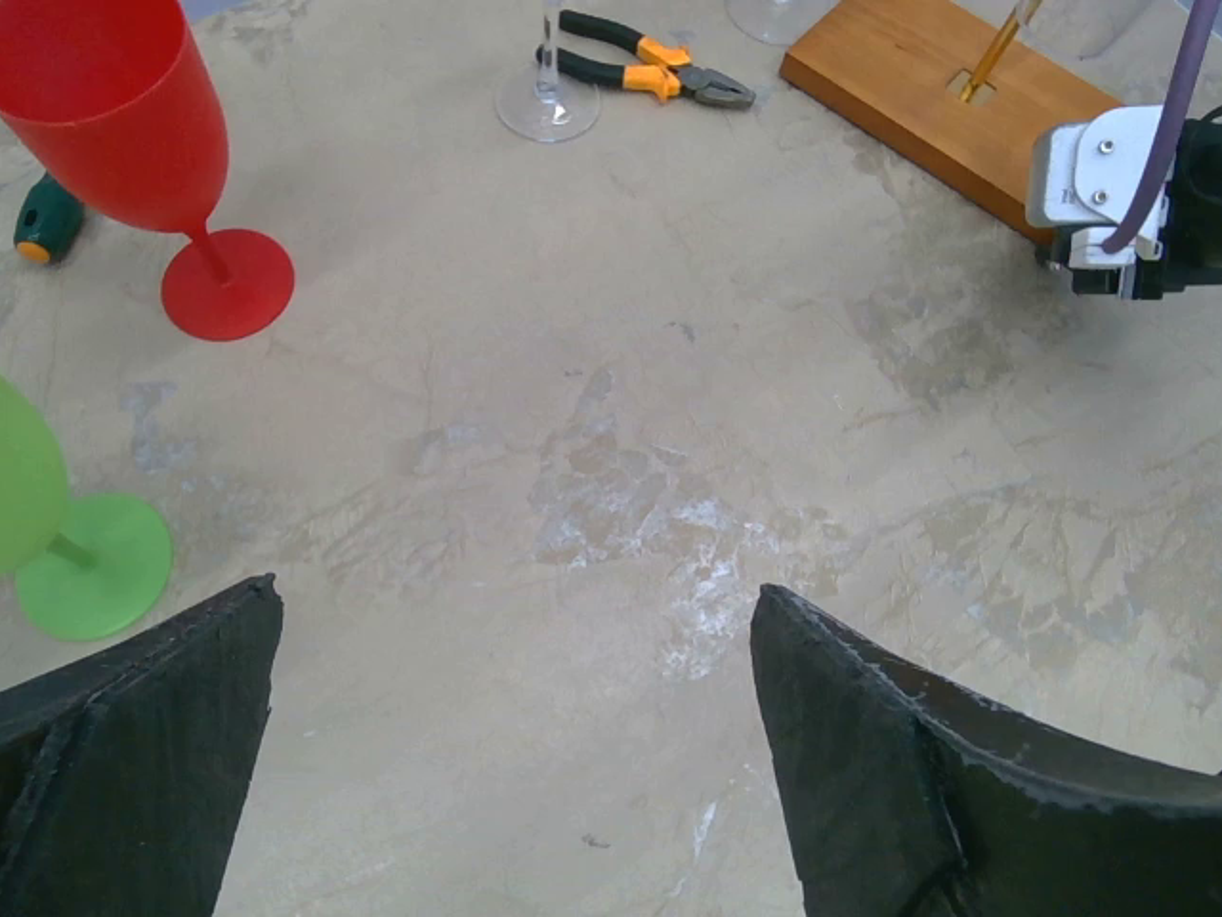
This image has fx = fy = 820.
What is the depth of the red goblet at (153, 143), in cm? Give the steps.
True size ≈ 7.1 cm
Opposite edges: (86, 201), (214, 92)
Size in pixels = √((214 - 86)² + (201 - 92)²) = 168 px
Depth = focal length × true size / size in pixels = 820 × 7.1 / 168 = 34.7 cm
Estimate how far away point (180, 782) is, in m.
0.105
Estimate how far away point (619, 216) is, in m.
0.496
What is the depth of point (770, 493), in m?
0.433
